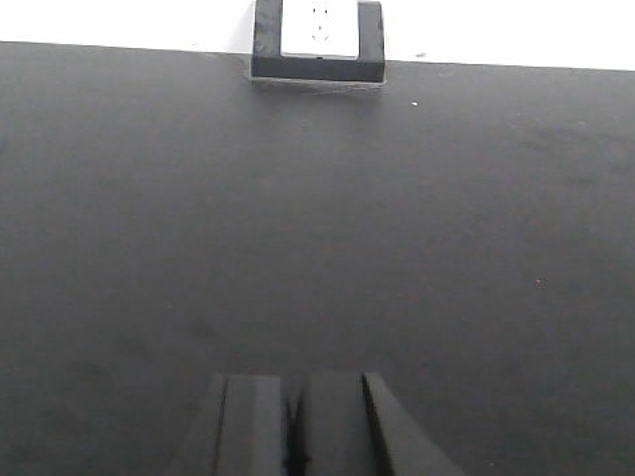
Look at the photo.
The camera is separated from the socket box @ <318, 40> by 0.729 m.
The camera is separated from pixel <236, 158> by 0.546 m.
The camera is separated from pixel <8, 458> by 0.273 m.
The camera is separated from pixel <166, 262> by 0.406 m.
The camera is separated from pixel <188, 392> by 0.312 m.
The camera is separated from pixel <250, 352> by 0.341 m.
